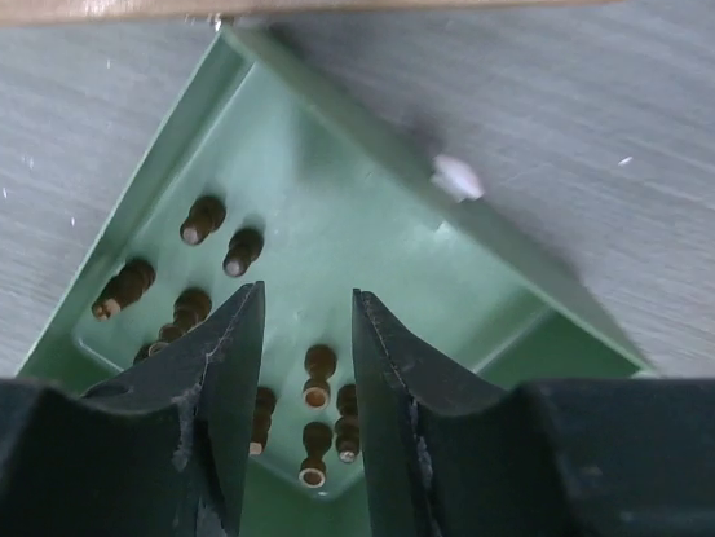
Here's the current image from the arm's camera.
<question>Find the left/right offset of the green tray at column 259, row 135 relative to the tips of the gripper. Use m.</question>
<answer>0.022 meters to the left</answer>
